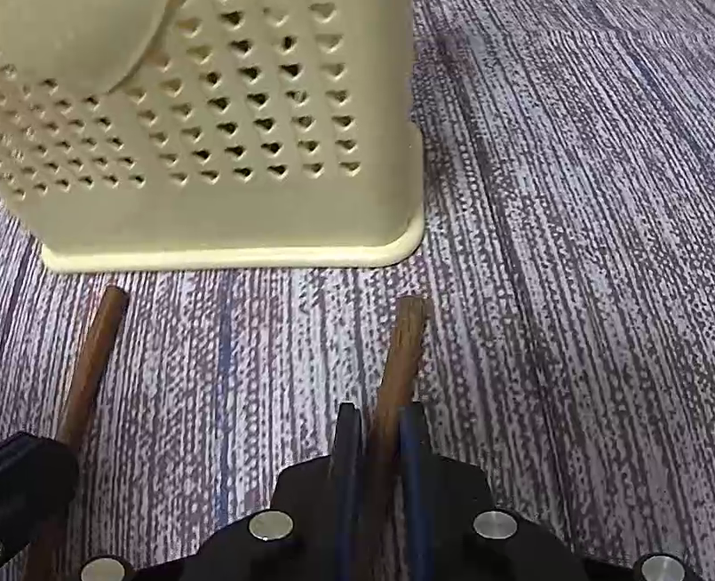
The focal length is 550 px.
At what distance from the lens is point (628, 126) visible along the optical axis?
0.177 meters

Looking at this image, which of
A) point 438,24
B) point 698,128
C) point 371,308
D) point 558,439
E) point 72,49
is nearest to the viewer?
point 72,49

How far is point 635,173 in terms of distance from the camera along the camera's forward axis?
0.165 metres

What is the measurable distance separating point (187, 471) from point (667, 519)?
0.393 feet

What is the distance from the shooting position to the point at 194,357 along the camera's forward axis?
0.147m

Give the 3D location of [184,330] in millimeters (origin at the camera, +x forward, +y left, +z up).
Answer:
(152, 50, -11)

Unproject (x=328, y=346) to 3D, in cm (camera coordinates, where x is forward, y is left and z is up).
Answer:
(14.5, 0.8, -1.5)

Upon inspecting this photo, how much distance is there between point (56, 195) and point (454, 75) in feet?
0.493

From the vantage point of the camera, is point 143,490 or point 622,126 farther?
point 622,126

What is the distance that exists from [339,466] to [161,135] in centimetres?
8.3

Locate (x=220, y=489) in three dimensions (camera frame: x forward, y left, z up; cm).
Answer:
(12.7, 3.4, -4.9)

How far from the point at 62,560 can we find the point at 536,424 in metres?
0.129

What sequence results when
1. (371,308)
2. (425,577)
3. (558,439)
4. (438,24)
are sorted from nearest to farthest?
(425,577), (558,439), (371,308), (438,24)

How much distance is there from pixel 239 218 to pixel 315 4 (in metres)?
0.068

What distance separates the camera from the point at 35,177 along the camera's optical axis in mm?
126

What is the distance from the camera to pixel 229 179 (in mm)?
129

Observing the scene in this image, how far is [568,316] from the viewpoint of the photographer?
0.140m

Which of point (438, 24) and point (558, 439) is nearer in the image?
point (558, 439)

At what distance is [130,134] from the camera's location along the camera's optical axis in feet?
0.377

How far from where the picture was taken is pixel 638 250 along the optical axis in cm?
14.8

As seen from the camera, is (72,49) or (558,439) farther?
(558,439)

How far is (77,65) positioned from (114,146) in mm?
26

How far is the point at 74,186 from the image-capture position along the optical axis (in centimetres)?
13.1
